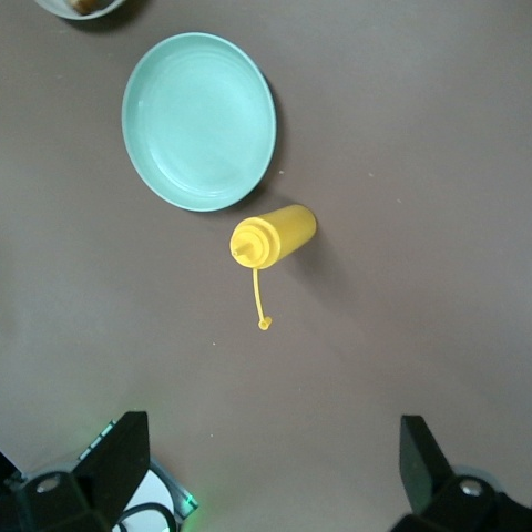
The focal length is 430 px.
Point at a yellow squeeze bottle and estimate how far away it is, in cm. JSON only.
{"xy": [263, 238], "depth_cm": 37.2}
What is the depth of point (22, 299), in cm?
67.9
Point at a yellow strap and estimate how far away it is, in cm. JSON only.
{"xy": [265, 320], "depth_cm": 52.2}
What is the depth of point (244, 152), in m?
0.51
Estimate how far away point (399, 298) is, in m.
0.51
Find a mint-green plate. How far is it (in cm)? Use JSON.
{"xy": [198, 119], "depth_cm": 51.6}
